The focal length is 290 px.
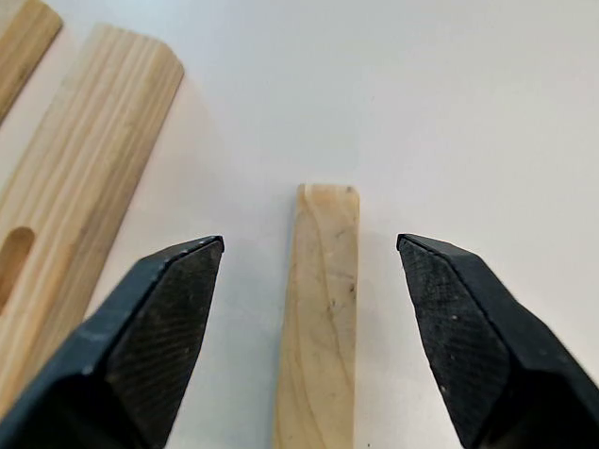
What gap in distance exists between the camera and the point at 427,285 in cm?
7.8

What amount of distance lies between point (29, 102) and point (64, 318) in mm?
124

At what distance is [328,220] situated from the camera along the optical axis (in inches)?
4.54

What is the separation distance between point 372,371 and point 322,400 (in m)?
0.02

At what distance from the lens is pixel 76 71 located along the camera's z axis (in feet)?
0.45

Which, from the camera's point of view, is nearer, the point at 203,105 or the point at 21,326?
the point at 21,326

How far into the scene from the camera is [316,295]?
0.10m

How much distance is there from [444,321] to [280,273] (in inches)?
2.59

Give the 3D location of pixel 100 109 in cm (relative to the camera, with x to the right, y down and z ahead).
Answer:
(-8.8, -5.1, 13.0)

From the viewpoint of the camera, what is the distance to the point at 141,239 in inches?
5.10

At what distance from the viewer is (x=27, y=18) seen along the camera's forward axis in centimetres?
15.4

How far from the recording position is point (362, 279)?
115 millimetres

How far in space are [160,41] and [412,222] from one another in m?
0.14

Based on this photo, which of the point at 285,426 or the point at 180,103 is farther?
the point at 180,103

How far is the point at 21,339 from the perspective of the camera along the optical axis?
9.9cm

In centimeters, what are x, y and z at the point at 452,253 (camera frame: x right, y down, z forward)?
(3.9, 0.7, 7.2)

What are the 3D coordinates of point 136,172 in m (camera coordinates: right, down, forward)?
(-0.076, -0.024, 0.136)

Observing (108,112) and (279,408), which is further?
(108,112)

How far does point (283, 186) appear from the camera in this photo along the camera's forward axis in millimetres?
131

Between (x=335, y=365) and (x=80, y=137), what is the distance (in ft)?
0.46

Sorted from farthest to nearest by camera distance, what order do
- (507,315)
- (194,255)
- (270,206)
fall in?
(270,206) > (194,255) > (507,315)

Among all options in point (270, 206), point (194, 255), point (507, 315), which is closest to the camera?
point (507, 315)
